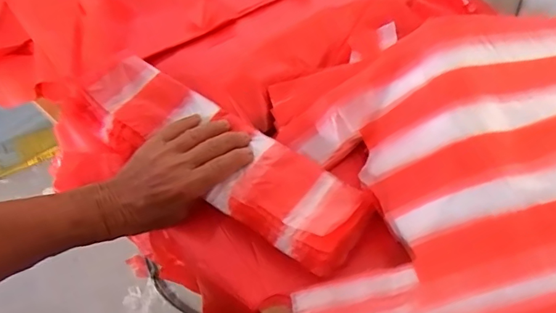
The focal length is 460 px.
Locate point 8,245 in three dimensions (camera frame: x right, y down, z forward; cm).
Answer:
(-20.9, 6.9, 35.9)

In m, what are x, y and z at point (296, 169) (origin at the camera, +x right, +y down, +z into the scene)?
(0.018, 0.013, 0.446)

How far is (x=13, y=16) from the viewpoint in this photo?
0.57 metres

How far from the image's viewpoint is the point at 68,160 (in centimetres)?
46.8

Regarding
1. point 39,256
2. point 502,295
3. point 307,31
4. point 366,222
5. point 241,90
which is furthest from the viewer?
point 307,31

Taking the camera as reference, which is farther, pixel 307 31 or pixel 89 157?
pixel 307 31

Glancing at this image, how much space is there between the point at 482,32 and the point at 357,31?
0.15 meters

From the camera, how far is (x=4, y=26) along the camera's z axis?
0.56 m

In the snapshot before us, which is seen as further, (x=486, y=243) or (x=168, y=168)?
(x=168, y=168)

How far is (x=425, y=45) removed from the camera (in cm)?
47.7

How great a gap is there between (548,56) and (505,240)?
0.22 metres

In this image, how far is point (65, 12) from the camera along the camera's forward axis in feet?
1.76

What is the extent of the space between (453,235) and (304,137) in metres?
0.18

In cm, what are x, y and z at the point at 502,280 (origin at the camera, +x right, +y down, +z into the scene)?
(16.7, 9.3, 34.6)

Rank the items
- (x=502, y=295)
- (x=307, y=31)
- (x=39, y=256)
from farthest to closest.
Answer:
(x=307, y=31) > (x=39, y=256) > (x=502, y=295)

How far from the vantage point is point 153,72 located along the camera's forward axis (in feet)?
1.60

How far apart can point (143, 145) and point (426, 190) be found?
0.26 m

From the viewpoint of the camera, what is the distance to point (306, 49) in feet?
1.80

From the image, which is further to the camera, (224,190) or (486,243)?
(224,190)

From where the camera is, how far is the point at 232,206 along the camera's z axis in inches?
16.66

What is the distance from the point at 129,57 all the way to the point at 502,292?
1.320ft

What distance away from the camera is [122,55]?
482mm

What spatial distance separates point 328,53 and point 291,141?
13.8 centimetres
